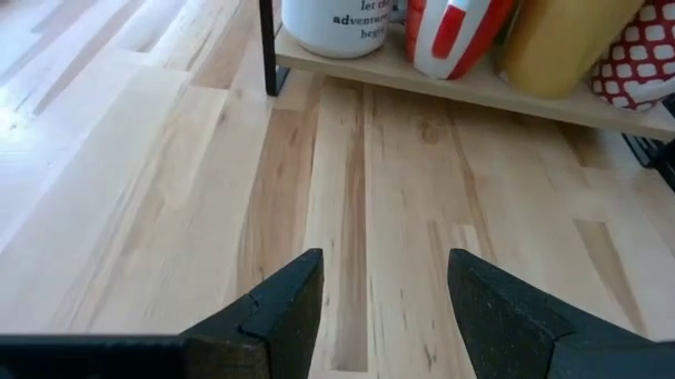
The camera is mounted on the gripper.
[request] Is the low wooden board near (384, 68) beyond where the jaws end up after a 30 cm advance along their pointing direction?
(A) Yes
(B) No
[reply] (B) No
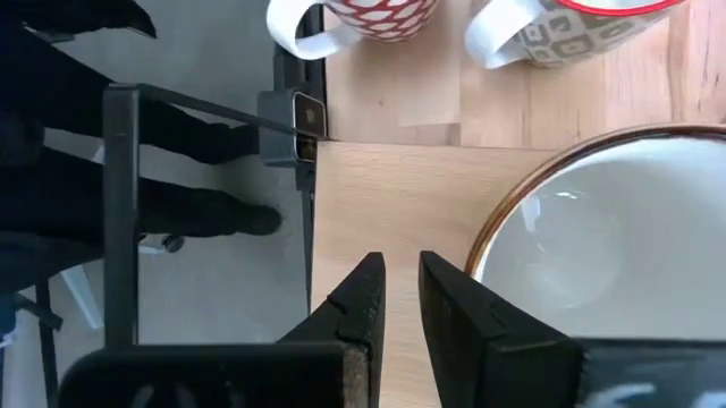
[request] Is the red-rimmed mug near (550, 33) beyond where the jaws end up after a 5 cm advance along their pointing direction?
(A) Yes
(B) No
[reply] (A) Yes
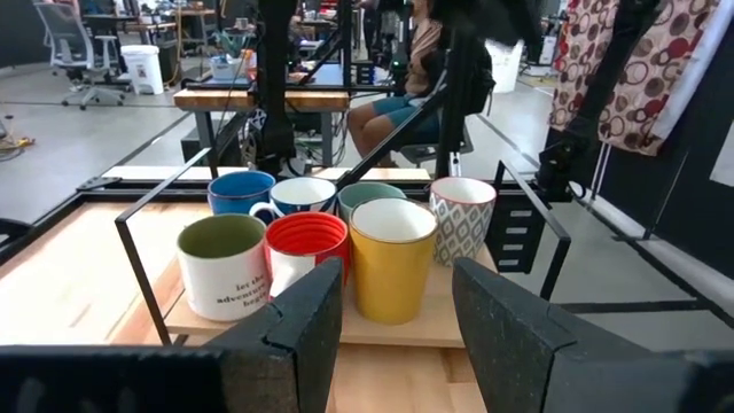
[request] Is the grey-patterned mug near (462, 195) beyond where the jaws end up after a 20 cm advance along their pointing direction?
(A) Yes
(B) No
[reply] (A) Yes
